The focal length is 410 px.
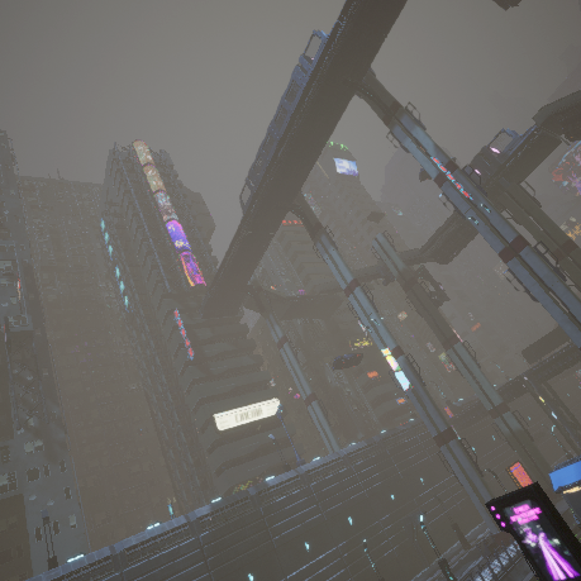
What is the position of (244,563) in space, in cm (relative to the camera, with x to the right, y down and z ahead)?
(-377, 2304, 3305)

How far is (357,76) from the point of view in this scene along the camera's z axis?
40.3 meters

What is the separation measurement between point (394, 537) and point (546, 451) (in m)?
36.3

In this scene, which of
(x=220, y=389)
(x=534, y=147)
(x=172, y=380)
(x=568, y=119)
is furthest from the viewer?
(x=172, y=380)

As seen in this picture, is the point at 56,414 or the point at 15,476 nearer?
the point at 15,476

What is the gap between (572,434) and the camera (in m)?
43.2

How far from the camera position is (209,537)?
33.3 m

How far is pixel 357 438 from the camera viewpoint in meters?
62.1

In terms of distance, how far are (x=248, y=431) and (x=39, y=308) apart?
32576mm

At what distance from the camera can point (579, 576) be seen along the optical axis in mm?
12950

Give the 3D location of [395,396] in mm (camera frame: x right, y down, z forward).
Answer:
(18278, 18515, 68306)

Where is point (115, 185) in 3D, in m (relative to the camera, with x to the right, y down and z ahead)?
(-32.43, -19.37, 78.55)

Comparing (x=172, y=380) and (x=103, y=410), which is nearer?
(x=172, y=380)

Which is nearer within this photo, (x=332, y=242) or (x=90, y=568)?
(x=90, y=568)

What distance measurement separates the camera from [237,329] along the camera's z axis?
213 ft

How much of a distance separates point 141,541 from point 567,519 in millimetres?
35107

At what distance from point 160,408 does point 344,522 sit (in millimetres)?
34003

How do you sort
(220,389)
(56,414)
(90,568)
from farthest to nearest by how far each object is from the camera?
(220,389) > (56,414) > (90,568)

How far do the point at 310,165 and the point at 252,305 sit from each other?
86.7 ft

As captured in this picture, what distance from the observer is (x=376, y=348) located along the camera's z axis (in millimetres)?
74388

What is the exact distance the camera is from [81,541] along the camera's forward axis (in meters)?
41.0

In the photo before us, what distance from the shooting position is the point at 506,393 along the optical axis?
4949 centimetres

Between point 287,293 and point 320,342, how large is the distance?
11350 mm
